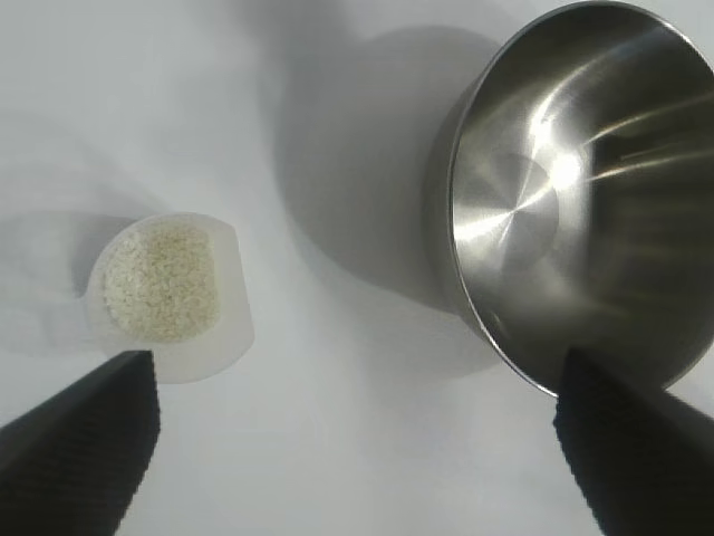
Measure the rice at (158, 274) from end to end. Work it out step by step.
Actual size: about 6.0 cm
Opposite edges: (152, 224), (167, 342)
Apparent size = sqrt((167 - 152)^2 + (342 - 224)^2) = 119 px
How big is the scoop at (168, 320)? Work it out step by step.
Actual size: about 8.4 cm
Opposite edges: (150, 216), (180, 382)
Apparent size = sqrt((180 - 150)^2 + (382 - 216)^2) = 169 px
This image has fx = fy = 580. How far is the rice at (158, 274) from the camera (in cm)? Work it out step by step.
Depth = focal length * actual size / apparent size = 580 * 6.0 / 119 = 29.2 cm
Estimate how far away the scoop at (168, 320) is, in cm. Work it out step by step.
Depth = focal length * actual size / apparent size = 580 * 8.4 / 169 = 28.8 cm
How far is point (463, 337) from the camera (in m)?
0.392
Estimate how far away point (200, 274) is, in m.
0.305
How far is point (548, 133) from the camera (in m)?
0.367
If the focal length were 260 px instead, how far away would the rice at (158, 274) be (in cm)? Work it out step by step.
Depth = focal length * actual size / apparent size = 260 * 6.0 / 119 = 13.1 cm
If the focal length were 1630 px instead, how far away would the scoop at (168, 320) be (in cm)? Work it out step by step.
Depth = focal length * actual size / apparent size = 1630 * 8.4 / 169 = 81.0 cm
